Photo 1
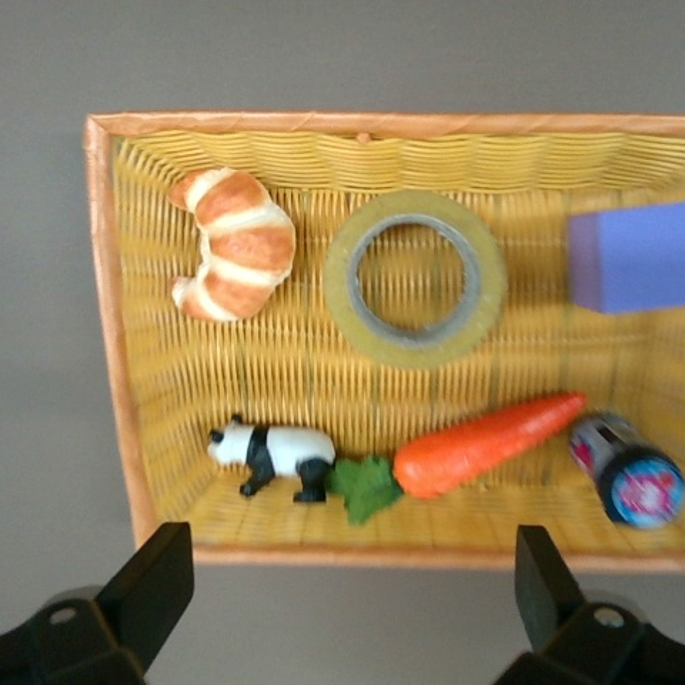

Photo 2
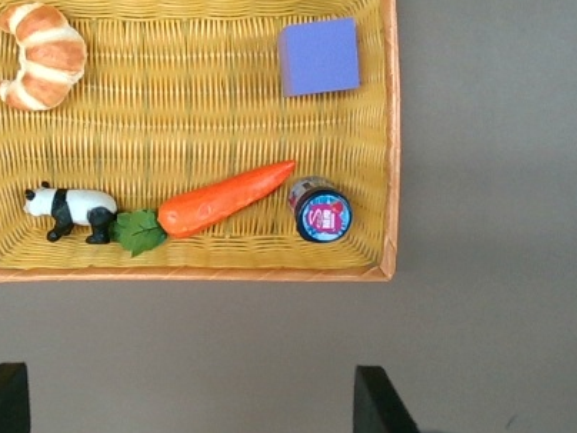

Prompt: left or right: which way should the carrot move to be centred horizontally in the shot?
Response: right

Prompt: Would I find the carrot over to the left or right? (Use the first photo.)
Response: right

